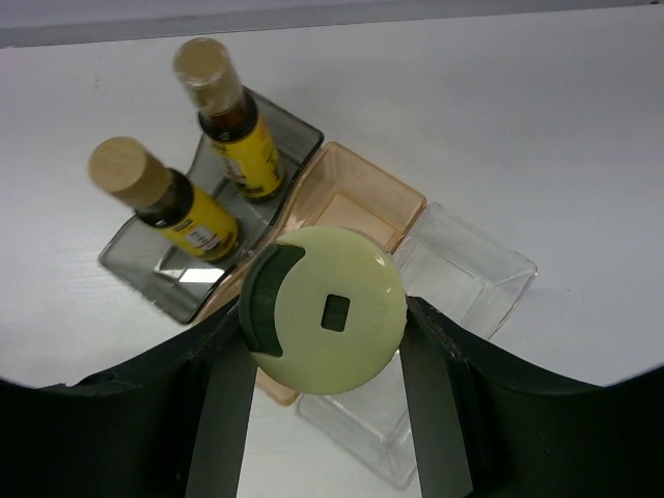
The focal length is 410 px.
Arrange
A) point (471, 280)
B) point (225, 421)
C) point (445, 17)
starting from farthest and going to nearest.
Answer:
point (445, 17), point (471, 280), point (225, 421)

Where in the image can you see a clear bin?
(467,270)

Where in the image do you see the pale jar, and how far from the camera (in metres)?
[324,301], 0.111 metres

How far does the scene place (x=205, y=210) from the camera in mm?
250

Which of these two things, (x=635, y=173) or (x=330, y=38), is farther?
(x=330, y=38)

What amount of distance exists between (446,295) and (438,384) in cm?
23.4

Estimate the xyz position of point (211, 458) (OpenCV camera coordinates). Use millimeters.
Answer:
(-26, 47, 90)

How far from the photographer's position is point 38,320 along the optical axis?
1.077ft

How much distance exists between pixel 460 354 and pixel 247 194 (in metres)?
0.256

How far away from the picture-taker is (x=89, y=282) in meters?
0.333

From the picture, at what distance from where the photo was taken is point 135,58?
38.0cm

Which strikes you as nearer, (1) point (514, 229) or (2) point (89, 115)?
(1) point (514, 229)

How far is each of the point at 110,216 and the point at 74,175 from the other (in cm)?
5.4

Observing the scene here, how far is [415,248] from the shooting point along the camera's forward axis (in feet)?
1.072

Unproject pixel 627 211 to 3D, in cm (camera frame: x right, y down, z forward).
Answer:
(24.0, -2.9, 32.4)

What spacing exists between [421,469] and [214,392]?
0.062 meters

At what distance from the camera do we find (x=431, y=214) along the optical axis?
1.073 feet

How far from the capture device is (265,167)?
285 millimetres

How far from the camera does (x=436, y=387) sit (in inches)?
3.72
